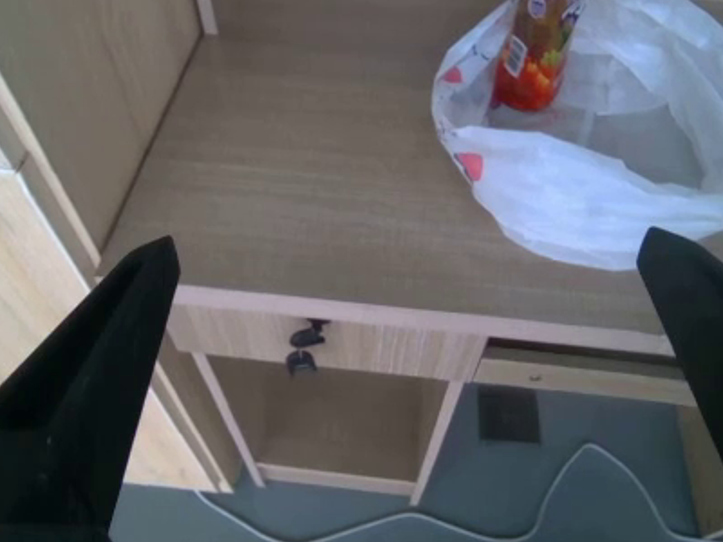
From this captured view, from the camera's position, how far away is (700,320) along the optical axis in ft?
0.352

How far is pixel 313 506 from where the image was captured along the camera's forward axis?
103.4cm

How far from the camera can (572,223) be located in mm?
446

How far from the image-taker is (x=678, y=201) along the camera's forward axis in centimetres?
43.4

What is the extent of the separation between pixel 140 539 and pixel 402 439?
0.474 meters

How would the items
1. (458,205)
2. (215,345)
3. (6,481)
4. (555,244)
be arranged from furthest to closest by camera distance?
1. (215,345)
2. (458,205)
3. (555,244)
4. (6,481)

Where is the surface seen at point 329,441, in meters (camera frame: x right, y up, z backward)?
(-0.049, -0.278, -0.962)

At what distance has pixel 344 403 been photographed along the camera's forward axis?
99.5 cm

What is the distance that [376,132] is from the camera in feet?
1.856

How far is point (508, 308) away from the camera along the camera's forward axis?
1.506ft

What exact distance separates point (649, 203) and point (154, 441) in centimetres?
65.1

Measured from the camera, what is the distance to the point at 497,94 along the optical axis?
1.925 ft

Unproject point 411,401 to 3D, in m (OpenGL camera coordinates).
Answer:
(0.085, -0.222, -1.000)

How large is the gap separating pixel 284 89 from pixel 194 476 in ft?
1.969

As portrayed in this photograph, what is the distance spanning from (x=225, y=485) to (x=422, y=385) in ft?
1.183

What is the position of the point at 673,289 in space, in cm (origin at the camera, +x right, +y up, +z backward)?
(6.0, -0.4, -11.7)

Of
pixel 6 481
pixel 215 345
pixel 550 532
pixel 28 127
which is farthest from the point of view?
pixel 550 532

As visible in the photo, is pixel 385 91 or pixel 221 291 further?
pixel 385 91

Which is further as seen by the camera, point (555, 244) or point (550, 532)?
point (550, 532)

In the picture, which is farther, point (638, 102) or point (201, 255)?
point (638, 102)

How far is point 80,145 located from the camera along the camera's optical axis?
437 mm

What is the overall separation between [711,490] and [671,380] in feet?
2.119

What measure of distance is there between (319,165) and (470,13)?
0.951 feet
